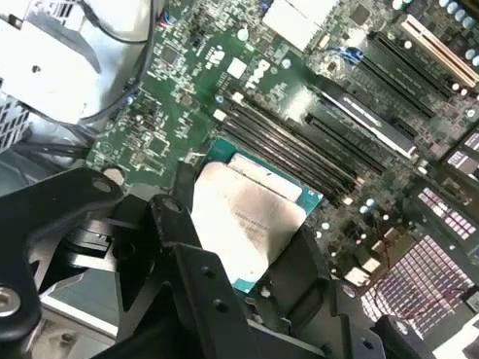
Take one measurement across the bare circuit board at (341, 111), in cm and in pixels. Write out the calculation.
Real span ≈ 28.7 cm
Edge pixels: (155, 47), (448, 148)
Apparent span = √((448 - 155)² + (148 - 47)²) = 310 px
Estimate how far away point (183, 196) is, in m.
0.129
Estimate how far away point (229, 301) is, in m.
0.083
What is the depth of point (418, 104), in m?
0.341
